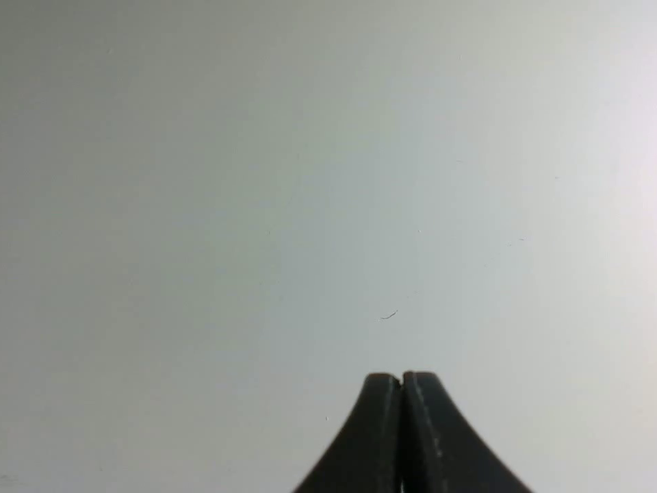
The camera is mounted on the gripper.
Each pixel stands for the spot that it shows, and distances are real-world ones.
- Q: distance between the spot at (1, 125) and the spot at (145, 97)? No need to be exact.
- It's about 87 mm.
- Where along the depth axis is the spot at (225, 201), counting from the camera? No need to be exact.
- About 399 mm from the camera.
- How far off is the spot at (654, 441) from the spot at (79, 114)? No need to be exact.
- It's about 417 mm.
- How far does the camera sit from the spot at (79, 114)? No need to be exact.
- 403 mm, roughly.
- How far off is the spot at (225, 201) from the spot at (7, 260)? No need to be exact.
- 134 mm
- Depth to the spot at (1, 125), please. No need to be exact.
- I'd say 402 mm.
